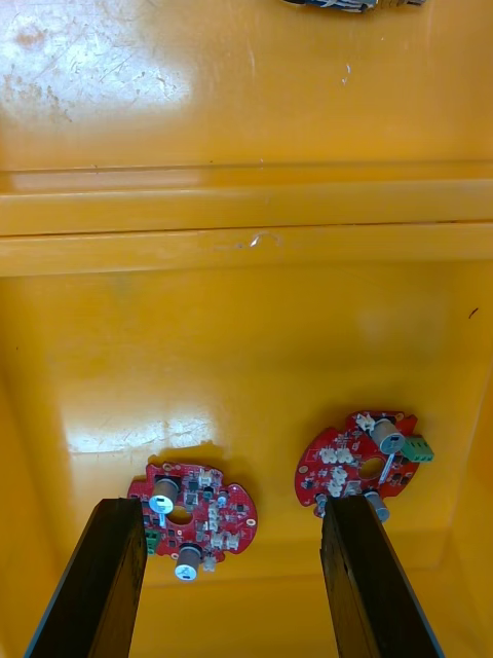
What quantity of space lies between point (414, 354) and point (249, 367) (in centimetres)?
10.2

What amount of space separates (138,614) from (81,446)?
0.150 m

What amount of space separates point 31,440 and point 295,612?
0.230 metres

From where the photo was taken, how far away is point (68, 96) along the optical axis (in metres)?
0.188

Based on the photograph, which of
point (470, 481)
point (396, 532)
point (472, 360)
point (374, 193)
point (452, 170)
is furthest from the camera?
point (396, 532)

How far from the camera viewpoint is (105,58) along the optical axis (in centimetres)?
18.3

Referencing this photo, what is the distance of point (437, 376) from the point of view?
9.98 inches

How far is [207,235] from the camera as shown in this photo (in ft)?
0.498

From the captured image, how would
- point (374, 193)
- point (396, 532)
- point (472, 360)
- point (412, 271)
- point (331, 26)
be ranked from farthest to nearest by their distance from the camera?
point (396, 532) → point (472, 360) → point (412, 271) → point (331, 26) → point (374, 193)

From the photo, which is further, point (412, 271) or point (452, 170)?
point (412, 271)

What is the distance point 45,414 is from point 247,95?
0.712 ft

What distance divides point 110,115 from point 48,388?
0.159 m

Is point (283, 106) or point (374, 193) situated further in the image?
point (283, 106)

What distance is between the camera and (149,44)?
0.181 metres

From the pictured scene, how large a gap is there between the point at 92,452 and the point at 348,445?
16.6cm

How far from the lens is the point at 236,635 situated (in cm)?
28.7

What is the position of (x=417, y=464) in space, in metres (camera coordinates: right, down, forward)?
(0.125, 0.100, 0.276)

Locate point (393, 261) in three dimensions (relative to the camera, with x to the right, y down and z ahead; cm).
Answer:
(6.2, -2.3, 15.8)

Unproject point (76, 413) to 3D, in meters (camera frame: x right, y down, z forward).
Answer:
(-0.101, 0.059, 0.253)

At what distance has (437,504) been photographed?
0.296 m

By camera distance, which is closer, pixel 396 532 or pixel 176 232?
pixel 176 232

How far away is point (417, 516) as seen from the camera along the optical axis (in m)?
0.301

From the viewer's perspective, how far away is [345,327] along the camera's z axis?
237mm
